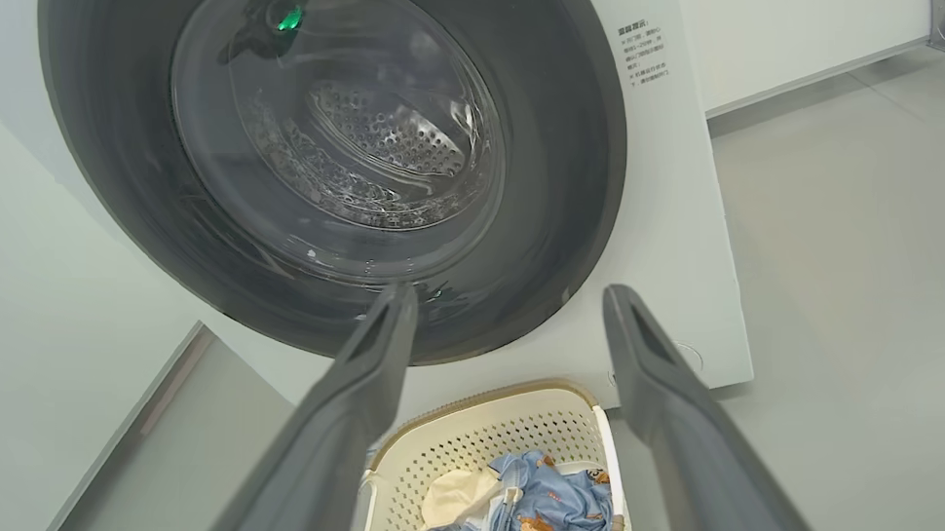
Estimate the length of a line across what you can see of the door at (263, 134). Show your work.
Actual span: about 45.4 cm
Edge pixels: (62, 134), (624, 134)
Span in pixels = 624 - 62 = 562 px
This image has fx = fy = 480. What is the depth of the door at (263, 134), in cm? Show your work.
Depth = focal length * actual span / span in pixels = 480 * 45.4 / 562 = 38.8 cm
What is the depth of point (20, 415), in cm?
82.7
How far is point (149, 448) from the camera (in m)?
1.020
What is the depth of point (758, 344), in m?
0.609
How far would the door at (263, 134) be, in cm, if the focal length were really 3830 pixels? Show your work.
Depth = focal length * actual span / span in pixels = 3830 * 45.4 / 562 = 309.4 cm
